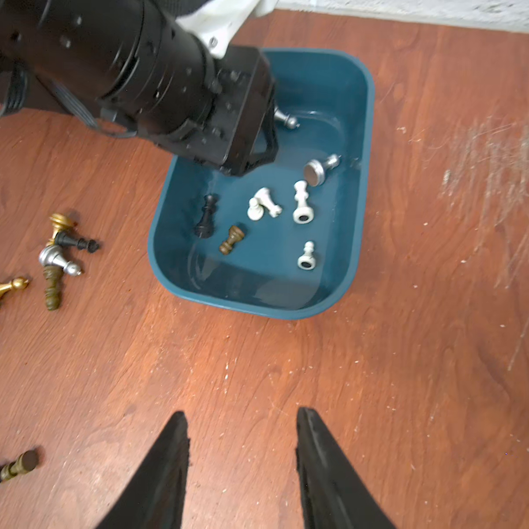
Input: how far left or right do the fingers have to go to be in line with the black pawn at x=203, y=230
Answer in m. A rough figure will do.
Output: 0.05 metres left
Input: Question for the scene: gripper goes 0.16 metres ahead in its facing direction — is the white pawn at x=303, y=215 still beyond it? Return a boolean.
Output: True
Input: Checking alignment with the white pawn at x=303, y=215: does the arm go left or right?
Output: Right
Input: What's the approach distance from the fingertips to the black pawn at x=203, y=230 in m? A rough figure will do.
Output: 0.22 metres
